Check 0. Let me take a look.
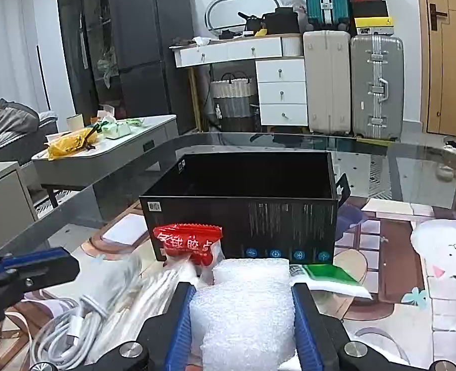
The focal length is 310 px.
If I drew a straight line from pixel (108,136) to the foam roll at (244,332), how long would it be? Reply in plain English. Pixel (108,136) and the foam roll at (244,332) sit about 1.35 metres from each other.
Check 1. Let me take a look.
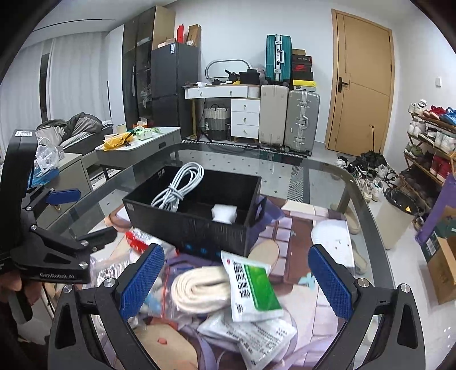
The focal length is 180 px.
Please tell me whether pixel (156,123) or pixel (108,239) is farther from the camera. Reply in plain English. Out of pixel (156,123) and pixel (108,239), the one further from the camera is pixel (156,123).
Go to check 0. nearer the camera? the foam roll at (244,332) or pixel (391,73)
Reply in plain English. Weighing the foam roll at (244,332) against pixel (391,73) for camera distance, the nearer is the foam roll at (244,332).
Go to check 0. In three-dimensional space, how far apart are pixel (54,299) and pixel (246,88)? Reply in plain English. The straight-line distance between pixel (54,299) and pixel (246,88) is 2.13 metres.
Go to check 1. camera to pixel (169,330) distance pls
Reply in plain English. Relative to the camera, pixel (169,330) sits at a depth of 0.14 metres.
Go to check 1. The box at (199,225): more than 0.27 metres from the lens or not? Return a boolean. false
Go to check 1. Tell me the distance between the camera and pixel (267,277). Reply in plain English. Relative to the camera, pixel (267,277) sits at a depth of 0.18 metres.
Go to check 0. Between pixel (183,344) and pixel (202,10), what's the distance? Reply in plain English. The real-world distance between pixel (183,344) and pixel (202,10) is approximately 2.82 metres.
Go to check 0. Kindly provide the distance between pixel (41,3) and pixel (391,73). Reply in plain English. Pixel (391,73) lies at a distance from pixel (41,3) of about 3.41 metres.
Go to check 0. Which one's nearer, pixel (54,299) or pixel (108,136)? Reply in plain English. Pixel (54,299) and pixel (108,136) differ in depth, and the closer of them is pixel (54,299).
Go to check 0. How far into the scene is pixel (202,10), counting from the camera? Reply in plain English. The picture puts pixel (202,10) at a depth of 2.40 metres.
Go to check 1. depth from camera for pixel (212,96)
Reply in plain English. The picture puts pixel (212,96) at a depth of 1.86 metres.
